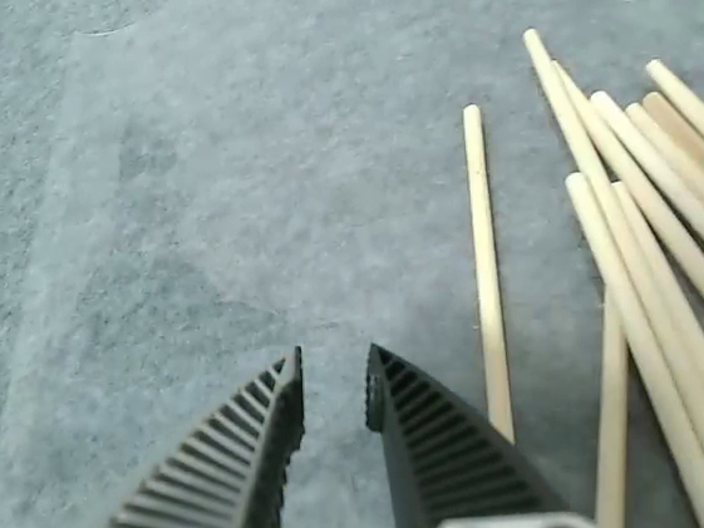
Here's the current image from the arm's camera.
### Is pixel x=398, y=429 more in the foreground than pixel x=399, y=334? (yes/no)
yes

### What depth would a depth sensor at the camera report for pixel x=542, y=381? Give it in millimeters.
Relative to the camera, pixel x=542, y=381 sits at a depth of 148 mm.

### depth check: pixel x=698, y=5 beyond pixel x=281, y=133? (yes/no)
no

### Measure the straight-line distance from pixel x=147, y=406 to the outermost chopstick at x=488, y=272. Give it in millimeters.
The distance from pixel x=147, y=406 to the outermost chopstick at x=488, y=272 is 121 mm.

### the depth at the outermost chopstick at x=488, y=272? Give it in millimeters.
From where the picture was taken, the outermost chopstick at x=488, y=272 is about 163 mm away.

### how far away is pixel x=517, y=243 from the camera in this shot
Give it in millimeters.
Pixel x=517, y=243 lies at roughly 167 mm from the camera.

